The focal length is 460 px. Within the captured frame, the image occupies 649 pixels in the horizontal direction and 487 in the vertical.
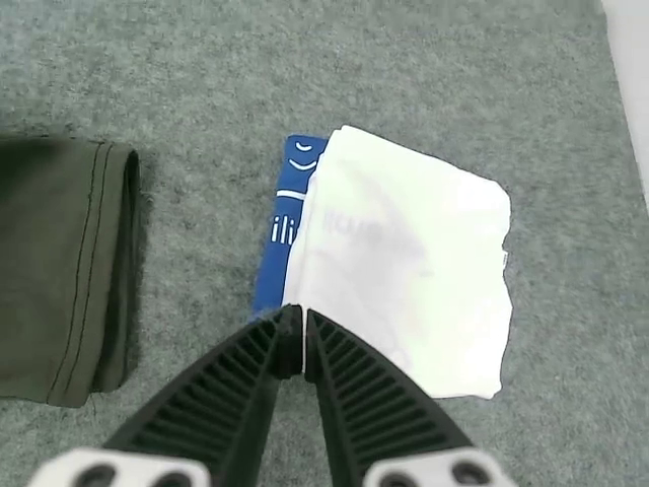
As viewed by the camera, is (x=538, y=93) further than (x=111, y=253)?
Yes

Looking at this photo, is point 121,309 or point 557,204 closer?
point 121,309

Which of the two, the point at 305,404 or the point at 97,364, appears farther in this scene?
the point at 305,404

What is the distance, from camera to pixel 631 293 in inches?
17.14

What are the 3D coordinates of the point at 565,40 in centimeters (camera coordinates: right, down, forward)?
(24.9, -22.1, 49.5)

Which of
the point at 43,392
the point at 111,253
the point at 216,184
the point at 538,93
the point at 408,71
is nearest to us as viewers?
the point at 43,392

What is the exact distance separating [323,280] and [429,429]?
7.83 inches

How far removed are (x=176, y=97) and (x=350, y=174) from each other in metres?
0.15

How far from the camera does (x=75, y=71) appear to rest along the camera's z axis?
323 mm

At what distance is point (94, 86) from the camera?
0.33 m

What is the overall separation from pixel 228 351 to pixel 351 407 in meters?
0.03

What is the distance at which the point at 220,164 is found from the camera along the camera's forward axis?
13.35 inches

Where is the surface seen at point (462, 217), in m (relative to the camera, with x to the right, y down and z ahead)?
(0.086, -0.018, 0.307)

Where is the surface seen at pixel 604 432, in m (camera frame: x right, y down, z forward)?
(0.229, 0.159, 0.387)

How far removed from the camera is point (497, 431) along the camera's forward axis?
356 mm

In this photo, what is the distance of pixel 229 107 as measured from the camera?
35.3 cm

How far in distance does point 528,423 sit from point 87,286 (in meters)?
0.34

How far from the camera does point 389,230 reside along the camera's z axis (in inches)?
11.86

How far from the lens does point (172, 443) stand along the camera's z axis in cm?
8.1

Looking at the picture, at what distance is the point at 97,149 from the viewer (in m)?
0.30

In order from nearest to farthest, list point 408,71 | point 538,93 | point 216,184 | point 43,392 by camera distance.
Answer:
point 43,392 < point 216,184 < point 408,71 < point 538,93

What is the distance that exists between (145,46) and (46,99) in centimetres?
8.1

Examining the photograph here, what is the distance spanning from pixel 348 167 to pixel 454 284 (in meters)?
0.10
